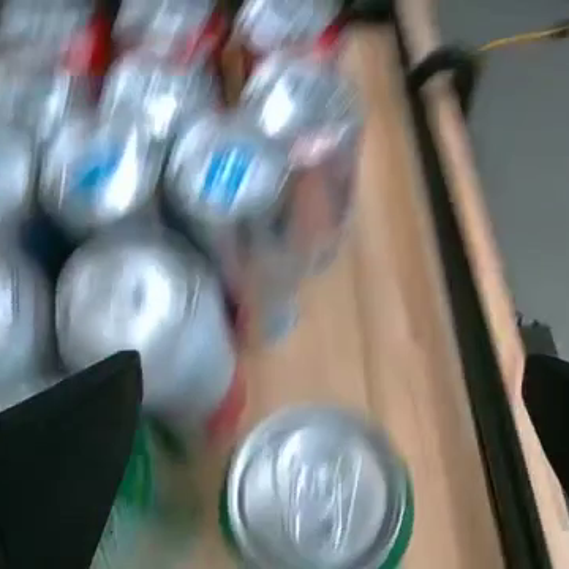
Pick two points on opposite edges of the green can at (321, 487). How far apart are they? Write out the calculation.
Physical size ~ 5.8 cm
Edges: (226, 487), (411, 487)
Size in the image = 411 - 226 = 185 px
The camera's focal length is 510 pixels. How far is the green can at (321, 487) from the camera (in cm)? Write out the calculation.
Distance from the camera = focal length * physical size / size in the image = 510 * 5.8 / 185 = 16.0 cm
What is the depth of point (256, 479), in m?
0.158
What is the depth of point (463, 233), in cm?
39.5
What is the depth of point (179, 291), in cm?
19.7
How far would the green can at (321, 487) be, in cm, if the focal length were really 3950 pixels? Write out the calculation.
Distance from the camera = focal length * physical size / size in the image = 3950 * 5.8 / 185 = 123.8 cm
